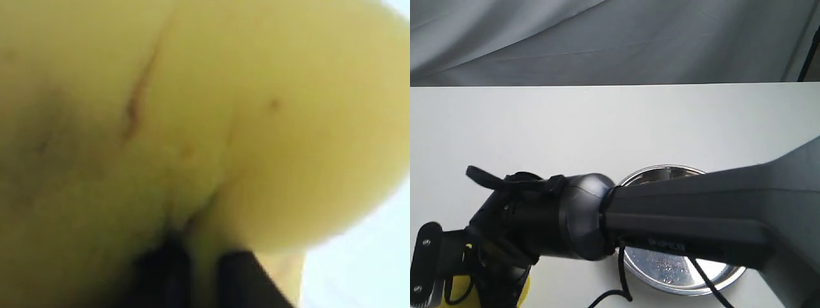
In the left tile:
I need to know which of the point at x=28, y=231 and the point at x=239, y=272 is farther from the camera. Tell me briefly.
Farther: the point at x=28, y=231
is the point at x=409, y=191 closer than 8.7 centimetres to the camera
nope
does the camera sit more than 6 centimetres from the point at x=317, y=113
yep
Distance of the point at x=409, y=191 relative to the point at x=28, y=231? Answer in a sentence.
They're about 10.5 centimetres apart.
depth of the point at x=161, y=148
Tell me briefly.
13.2 centimetres or so.
